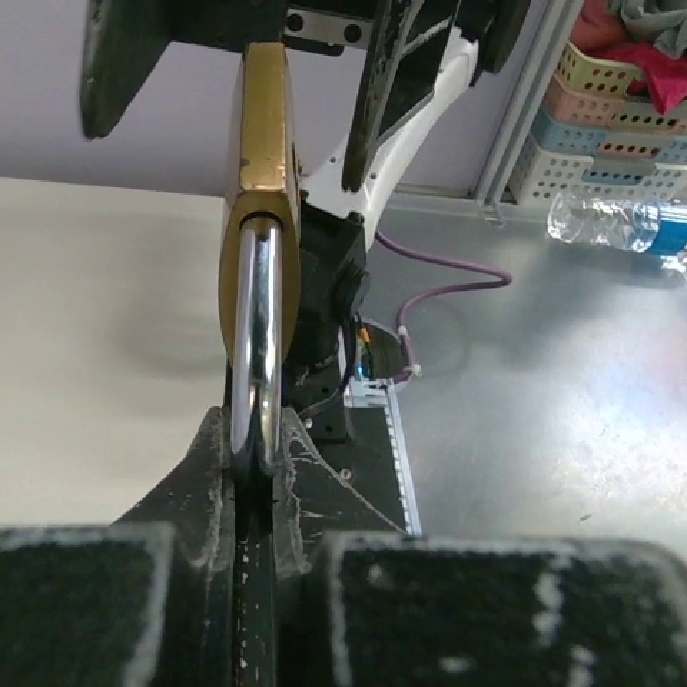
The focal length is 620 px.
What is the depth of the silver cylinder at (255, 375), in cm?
11.0
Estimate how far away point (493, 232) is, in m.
0.74
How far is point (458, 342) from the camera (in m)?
0.59
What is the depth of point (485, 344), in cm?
59.5
